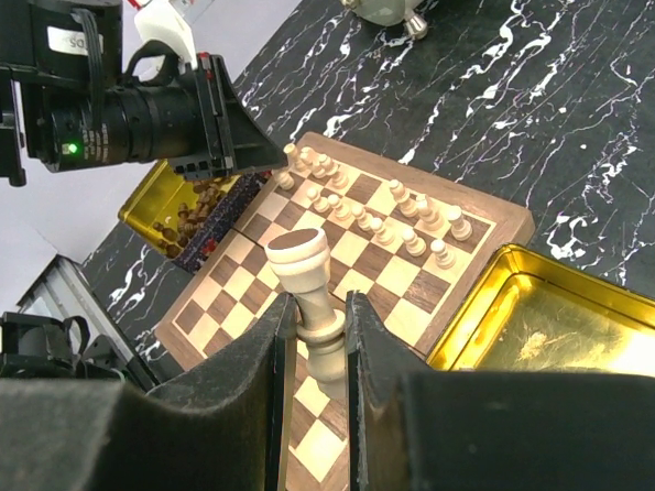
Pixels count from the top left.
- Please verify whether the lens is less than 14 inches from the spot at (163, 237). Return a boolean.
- false
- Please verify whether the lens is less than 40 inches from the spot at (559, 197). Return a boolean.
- true
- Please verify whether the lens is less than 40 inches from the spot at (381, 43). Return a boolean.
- true
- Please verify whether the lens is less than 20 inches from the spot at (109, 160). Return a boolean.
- true
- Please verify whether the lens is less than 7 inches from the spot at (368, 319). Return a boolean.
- true
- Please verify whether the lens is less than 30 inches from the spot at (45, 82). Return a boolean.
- true
